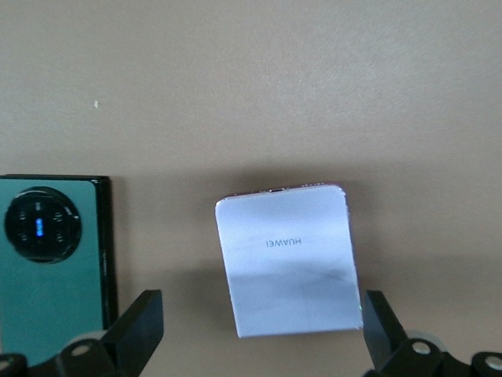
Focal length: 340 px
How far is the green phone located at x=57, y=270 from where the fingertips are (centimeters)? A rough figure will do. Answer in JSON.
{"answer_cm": 13}
